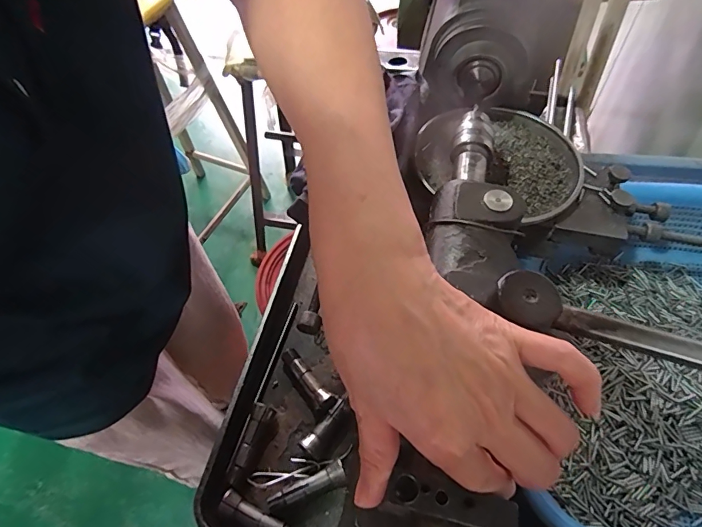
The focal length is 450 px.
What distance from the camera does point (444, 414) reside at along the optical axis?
0.558 feet

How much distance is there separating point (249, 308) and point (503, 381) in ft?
3.888

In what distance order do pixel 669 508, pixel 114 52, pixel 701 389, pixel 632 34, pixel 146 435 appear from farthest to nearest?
pixel 632 34 → pixel 146 435 → pixel 701 389 → pixel 669 508 → pixel 114 52

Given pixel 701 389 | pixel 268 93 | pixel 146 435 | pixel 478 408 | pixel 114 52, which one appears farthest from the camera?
pixel 268 93

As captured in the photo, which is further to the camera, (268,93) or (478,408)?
(268,93)

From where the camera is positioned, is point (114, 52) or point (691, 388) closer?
point (114, 52)

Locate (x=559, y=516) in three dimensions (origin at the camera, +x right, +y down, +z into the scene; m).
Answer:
(0.144, 0.175, 0.313)

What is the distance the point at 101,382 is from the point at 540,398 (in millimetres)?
395

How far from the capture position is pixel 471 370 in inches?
6.92

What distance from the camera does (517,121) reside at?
446mm

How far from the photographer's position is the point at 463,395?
173 millimetres

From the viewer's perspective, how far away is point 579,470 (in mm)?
383

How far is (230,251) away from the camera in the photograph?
1.353m

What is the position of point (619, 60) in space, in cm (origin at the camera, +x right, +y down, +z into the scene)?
(91.1, -68.9, 149.1)

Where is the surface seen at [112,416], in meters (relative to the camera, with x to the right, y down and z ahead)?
(-0.241, 0.154, 0.457)

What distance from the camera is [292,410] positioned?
18.56 inches

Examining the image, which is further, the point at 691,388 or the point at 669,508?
the point at 691,388

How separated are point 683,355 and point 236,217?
4.828ft

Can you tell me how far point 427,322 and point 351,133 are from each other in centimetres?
8.7

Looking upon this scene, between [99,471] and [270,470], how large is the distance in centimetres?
84.7

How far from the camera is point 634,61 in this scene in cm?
141.9

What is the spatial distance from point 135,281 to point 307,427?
0.220 meters

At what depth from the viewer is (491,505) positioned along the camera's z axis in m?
0.200
